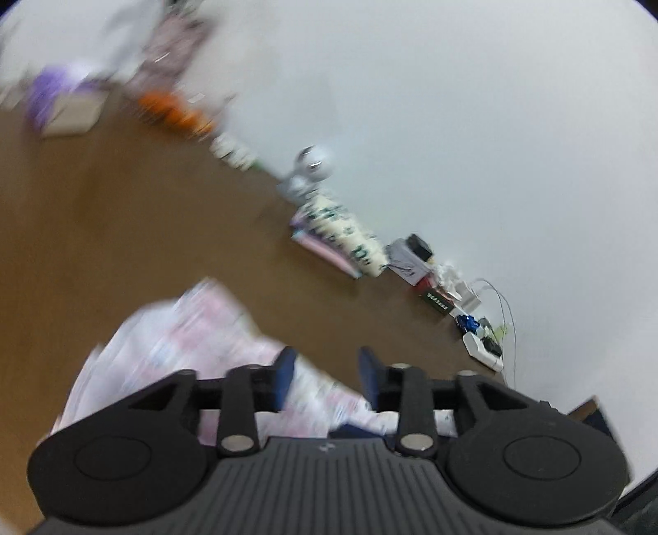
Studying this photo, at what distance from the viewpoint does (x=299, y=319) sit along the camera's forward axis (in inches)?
14.53

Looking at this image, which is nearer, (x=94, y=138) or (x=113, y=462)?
(x=113, y=462)

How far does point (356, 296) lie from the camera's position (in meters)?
0.507

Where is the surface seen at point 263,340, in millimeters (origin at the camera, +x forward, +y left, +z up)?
(304, 68, -66)

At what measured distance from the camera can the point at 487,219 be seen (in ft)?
2.286

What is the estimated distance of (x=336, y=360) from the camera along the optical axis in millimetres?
357

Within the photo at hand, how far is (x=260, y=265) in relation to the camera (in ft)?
1.299

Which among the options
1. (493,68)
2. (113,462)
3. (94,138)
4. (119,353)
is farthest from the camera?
(493,68)

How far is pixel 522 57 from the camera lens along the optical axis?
0.504 metres

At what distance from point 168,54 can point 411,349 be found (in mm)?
820

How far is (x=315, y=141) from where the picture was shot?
2.198ft

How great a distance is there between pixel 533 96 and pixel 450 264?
508 mm

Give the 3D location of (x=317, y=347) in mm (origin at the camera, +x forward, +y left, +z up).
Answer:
(351, 15, -84)

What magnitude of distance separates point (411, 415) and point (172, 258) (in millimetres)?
301

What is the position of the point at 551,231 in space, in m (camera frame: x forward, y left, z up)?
(0.673, -0.601, 0.120)

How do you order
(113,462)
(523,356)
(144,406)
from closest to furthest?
(113,462)
(144,406)
(523,356)

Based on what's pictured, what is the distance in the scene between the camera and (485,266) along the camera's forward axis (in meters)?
0.746

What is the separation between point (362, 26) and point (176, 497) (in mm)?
785

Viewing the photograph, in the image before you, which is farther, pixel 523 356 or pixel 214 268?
pixel 523 356

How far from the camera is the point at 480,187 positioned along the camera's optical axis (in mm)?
669

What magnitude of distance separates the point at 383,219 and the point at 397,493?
0.725 m

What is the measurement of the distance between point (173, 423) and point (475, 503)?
0.068m

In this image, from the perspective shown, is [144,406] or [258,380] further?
[258,380]
